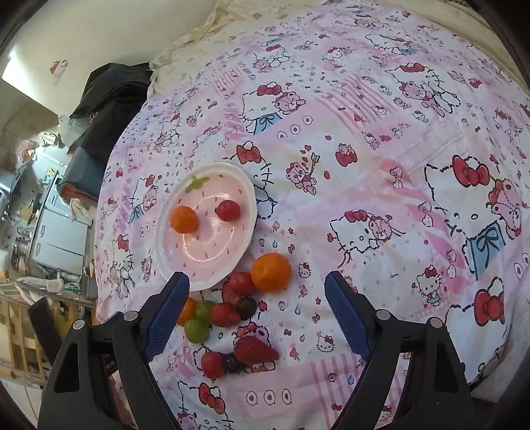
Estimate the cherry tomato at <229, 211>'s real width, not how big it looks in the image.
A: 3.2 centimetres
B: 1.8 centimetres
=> A
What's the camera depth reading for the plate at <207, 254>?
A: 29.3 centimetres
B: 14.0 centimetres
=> A
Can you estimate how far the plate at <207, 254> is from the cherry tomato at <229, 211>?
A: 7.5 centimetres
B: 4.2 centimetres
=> A
